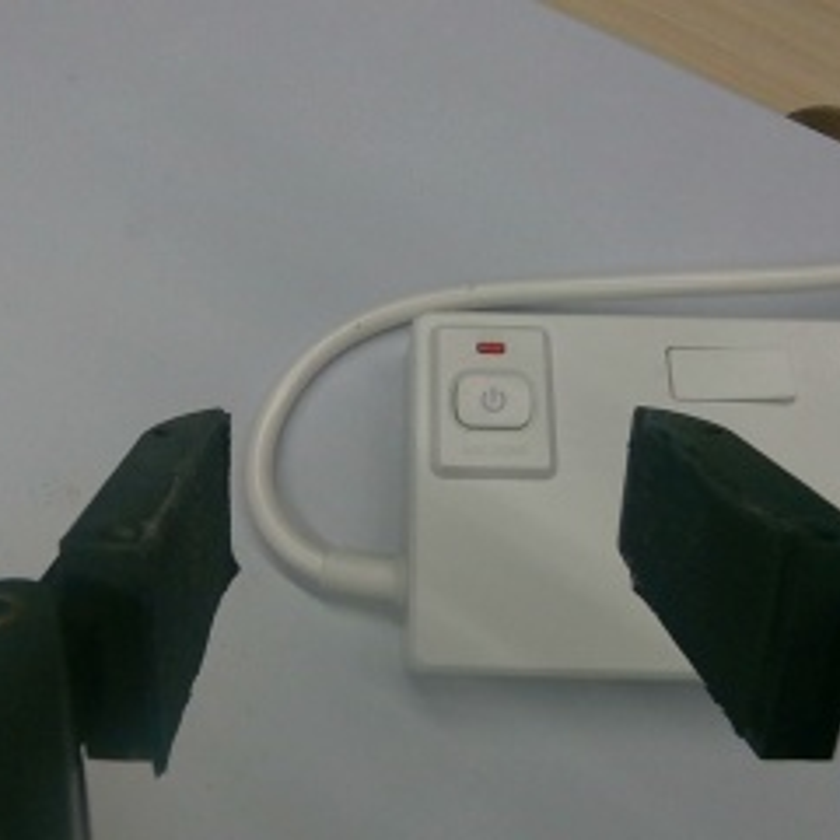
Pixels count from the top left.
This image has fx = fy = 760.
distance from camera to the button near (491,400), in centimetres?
That's 18.1 centimetres.
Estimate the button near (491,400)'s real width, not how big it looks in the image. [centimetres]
The button near (491,400): about 1.7 centimetres.
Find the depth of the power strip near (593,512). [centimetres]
Close to 17.4 centimetres.
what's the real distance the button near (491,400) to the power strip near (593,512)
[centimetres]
Best guess: 3.5 centimetres.
